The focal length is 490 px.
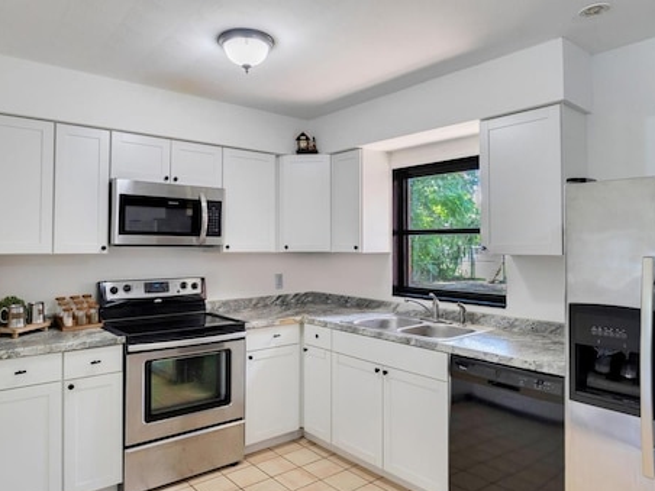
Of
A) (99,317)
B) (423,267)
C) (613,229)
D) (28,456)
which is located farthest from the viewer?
(423,267)

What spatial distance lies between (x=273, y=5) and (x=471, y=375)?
1.95 meters

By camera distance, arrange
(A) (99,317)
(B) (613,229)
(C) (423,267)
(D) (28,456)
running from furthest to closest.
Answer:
1. (C) (423,267)
2. (A) (99,317)
3. (D) (28,456)
4. (B) (613,229)

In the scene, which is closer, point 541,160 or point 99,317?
point 541,160

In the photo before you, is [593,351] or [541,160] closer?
[593,351]

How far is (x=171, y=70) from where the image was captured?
115 inches

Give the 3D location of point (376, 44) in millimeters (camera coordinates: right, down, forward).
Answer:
(248, -1033, 2556)

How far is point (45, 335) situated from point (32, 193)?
818mm

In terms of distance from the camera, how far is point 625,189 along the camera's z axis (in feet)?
6.24

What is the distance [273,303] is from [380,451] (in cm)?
160

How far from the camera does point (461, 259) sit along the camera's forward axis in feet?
11.2

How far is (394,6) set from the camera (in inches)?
85.4

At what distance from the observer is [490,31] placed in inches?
95.1

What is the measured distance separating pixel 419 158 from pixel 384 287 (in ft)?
3.33

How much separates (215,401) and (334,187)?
1.82 meters

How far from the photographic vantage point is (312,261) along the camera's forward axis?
4.32 m

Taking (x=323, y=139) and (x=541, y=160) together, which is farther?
(x=323, y=139)

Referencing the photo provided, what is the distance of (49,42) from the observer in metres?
2.53

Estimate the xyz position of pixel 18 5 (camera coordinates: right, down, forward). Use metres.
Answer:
(-1.36, -1.05, 2.15)

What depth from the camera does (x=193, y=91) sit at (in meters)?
3.32

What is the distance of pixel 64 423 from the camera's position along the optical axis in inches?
97.9

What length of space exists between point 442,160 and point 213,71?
1658 mm

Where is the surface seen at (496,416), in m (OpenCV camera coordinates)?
(0.80, 0.81, 2.31)
